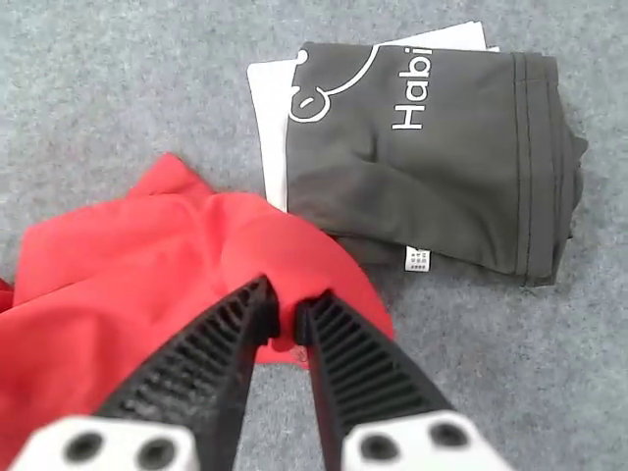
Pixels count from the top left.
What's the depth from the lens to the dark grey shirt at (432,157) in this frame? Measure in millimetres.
277 millimetres or so.
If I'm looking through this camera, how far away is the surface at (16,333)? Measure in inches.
9.4 inches from the camera.
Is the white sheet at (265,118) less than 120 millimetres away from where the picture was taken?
no
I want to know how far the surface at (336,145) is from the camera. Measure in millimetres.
Maybe 283 millimetres.
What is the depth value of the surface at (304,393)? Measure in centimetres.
Approximately 27.6 centimetres.
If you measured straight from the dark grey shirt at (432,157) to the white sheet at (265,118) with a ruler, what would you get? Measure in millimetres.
Best guess: 115 millimetres.
